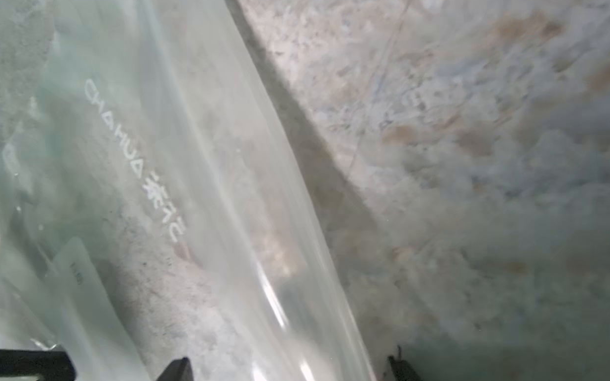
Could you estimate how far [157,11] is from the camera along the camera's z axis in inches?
4.54

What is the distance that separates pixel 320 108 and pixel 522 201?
5.4 cm

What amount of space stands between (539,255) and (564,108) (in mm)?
30

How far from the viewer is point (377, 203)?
91mm

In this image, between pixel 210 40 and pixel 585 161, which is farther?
pixel 210 40

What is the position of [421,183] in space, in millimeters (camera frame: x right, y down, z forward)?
(30, -2, 86)

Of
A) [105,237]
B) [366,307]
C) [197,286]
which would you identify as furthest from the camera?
[105,237]

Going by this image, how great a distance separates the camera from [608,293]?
2.88 inches

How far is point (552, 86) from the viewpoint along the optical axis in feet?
0.24

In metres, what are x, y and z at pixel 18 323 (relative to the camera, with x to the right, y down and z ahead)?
(-0.172, 0.074, 0.191)

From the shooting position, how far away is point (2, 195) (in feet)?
0.60

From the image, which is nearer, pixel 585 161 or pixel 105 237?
pixel 585 161

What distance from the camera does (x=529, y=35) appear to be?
2.89 inches

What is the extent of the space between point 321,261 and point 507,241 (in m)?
0.05

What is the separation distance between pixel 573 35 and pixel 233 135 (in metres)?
0.09

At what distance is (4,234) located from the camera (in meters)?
0.19

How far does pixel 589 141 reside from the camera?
2.82 inches

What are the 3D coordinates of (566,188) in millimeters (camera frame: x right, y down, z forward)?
(56, 0, 74)

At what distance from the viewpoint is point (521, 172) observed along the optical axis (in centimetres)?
7.7

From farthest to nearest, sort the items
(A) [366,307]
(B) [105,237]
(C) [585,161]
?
(B) [105,237] → (A) [366,307] → (C) [585,161]

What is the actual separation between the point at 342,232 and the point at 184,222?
0.203ft

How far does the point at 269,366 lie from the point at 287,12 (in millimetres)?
107

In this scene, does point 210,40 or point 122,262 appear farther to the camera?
point 122,262
